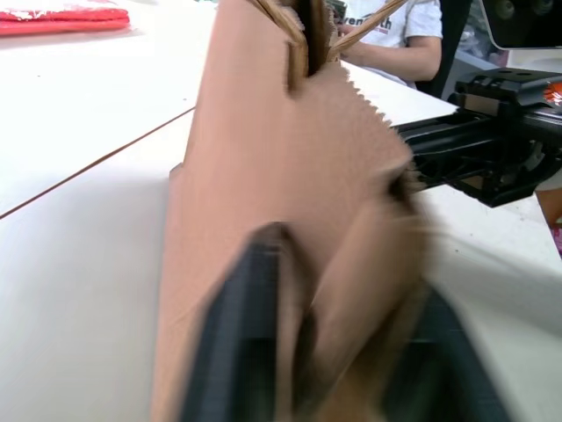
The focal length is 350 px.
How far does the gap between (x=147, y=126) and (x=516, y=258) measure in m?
0.339

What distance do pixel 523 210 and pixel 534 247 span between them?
6.9 cm

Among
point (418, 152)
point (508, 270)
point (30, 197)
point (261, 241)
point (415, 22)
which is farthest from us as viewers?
point (415, 22)

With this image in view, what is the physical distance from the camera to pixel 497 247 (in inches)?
11.88

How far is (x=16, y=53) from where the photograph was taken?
1.119 ft

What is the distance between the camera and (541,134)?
0.141 meters

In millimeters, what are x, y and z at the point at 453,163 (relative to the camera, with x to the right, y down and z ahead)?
(73, -21, 147)

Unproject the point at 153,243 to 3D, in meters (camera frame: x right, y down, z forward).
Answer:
(-0.076, 0.019, 0.205)

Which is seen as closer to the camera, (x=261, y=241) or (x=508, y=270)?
(x=261, y=241)

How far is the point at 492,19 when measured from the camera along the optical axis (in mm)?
163

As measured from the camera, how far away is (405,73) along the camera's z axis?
980 millimetres

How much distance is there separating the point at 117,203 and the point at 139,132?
9.3 centimetres

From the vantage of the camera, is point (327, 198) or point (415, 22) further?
point (415, 22)

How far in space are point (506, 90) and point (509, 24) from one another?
0.129ft

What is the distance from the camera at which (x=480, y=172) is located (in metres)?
0.156

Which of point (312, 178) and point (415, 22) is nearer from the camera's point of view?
point (312, 178)

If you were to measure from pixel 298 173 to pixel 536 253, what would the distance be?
322 millimetres

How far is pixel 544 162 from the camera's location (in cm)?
15.2

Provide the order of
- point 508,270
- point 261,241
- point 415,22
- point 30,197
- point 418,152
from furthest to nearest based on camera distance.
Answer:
1. point 415,22
2. point 508,270
3. point 30,197
4. point 418,152
5. point 261,241

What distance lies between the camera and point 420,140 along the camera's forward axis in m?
0.144

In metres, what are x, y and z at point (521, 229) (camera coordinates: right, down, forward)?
(0.234, 0.018, 0.338)

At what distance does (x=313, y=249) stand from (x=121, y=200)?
0.606 ft

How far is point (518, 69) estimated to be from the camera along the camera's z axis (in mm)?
159
